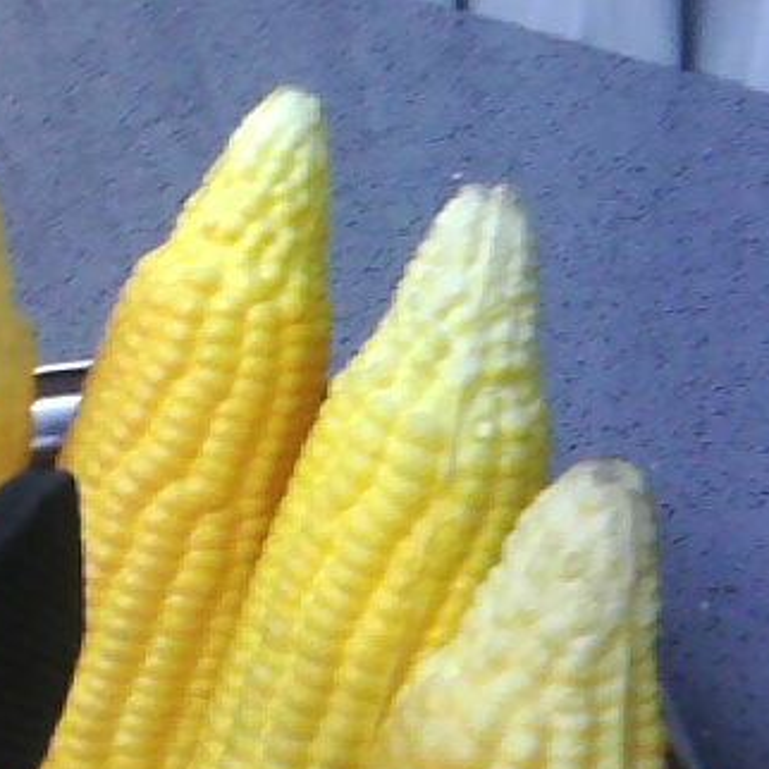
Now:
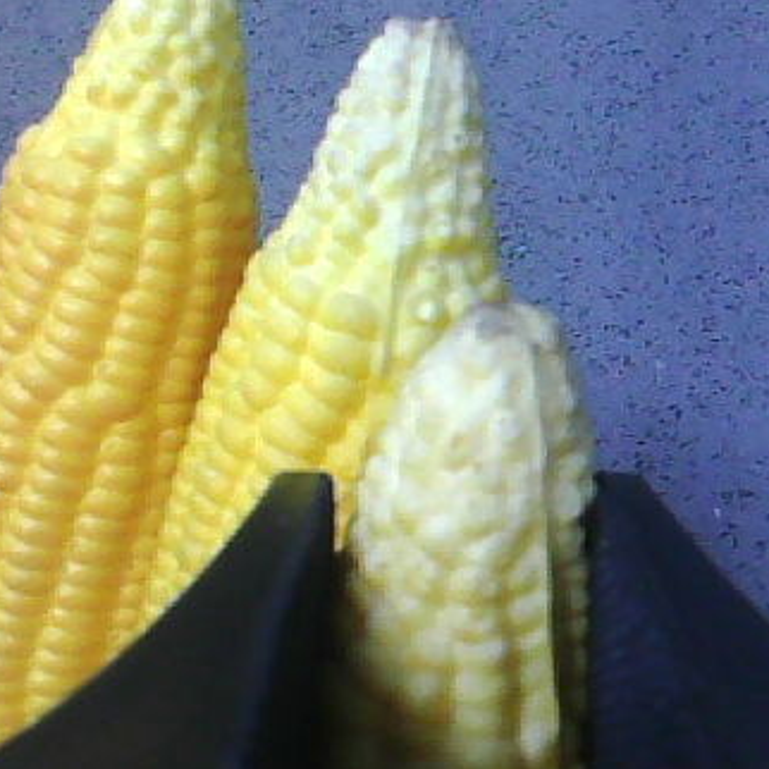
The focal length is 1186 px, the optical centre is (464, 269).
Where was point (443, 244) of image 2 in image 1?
[499, 373]
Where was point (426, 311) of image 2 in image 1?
[484, 430]
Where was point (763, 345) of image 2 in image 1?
[751, 448]
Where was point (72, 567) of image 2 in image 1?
[160, 640]
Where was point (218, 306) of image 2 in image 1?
[297, 414]
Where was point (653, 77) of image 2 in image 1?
[654, 193]
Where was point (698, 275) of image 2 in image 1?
[693, 381]
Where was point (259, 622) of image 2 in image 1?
on the gripper
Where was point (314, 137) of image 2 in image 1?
[339, 234]
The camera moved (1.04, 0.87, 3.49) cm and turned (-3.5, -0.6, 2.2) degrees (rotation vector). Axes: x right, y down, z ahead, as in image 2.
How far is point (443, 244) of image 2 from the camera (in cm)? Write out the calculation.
In image 1: (499, 373)
Lens distortion: small
With the camera's turn undone = (499, 373) rotated by (3.5, 0.6, -2.2) degrees = (514, 299)
Disparity in x = 514 - 443 = 71 px
Pixels from centre = 514 - 464 = 50 px
Depth = (focal length × move right - pixels from centre × move ahead) / disparity = (1186 × 1.04 - 50 × 3.49) / 71 = (1233.44 - 174.5) / 71 = 1058.94 / 71 = 14.9 cm
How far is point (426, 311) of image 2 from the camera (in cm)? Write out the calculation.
In image 1: (484, 430)
Lens distortion: small
With the camera's turn undone = (484, 430) rotated by (3.5, 0.6, -2.2) degrees = (501, 356)
Disparity in x = 501 - 426 = 75 px
Pixels from centre = 501 - 464 = 37 px
Depth = (focal length × move right - pixels from centre × move ahead) / disparity = (1186 × 1.04 - 37 × 3.49) / 75 = (1233.44 - 129.13) / 75 = 1104.31 / 75 = 14.7 cm
